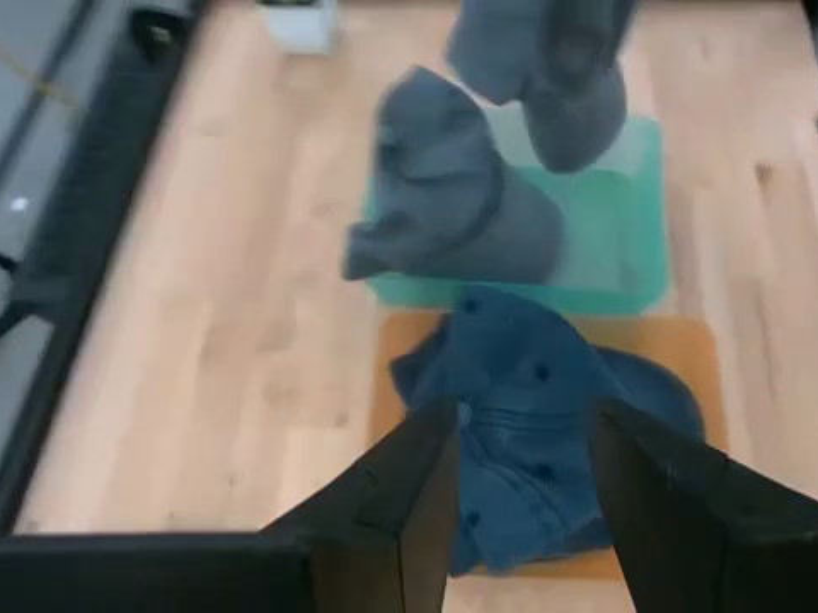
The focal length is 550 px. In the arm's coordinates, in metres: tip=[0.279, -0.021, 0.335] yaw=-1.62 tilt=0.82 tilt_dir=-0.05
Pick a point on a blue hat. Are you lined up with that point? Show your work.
Blue hat: at (537, 418)
Spot straight below the gripper: (485, 527)
Offset right in the image: about 0.034 m
Offset up in the image: about 0.065 m
Image right, in the arm's axes = (cos(yaw), sin(yaw)) = (cos(-1.62), sin(-1.62)) = (-0.049, -0.999)
Image up, in the arm's axes = (-sin(yaw), cos(yaw)) = (0.999, -0.049)
Move = offset right * image right + offset up * image up = 0.034 * (-0.049, -0.999) + 0.065 * (0.999, -0.049) = (0.063, -0.037) m
Target = tip + move = (0.279, -0.021) + (0.063, -0.037) = (0.342, -0.058) m
Distance to move = sqrt(0.063^2 + (-0.037)^2) = 0.073 m
Lined up (within 0.02 m)? 0.073 >= 0.02, so no
